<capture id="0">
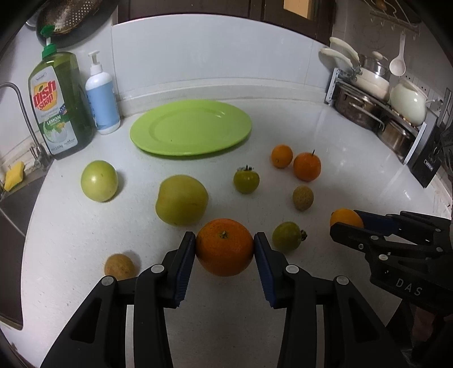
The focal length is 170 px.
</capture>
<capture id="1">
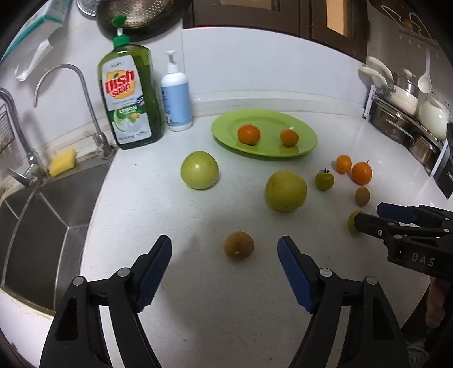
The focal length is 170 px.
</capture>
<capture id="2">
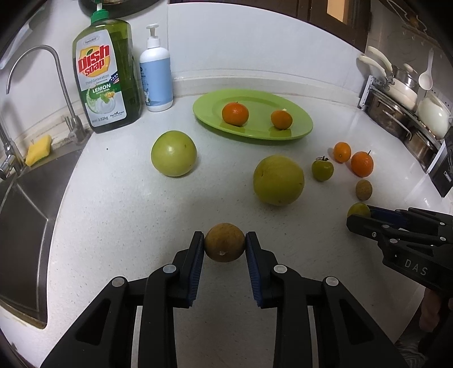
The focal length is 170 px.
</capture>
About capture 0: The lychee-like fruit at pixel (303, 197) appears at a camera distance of one hundred eighty-one millimetres.
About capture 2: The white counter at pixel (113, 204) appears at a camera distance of one hundred sixty-four millimetres.
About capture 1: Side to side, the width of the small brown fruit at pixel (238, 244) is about twenty-nine millimetres.
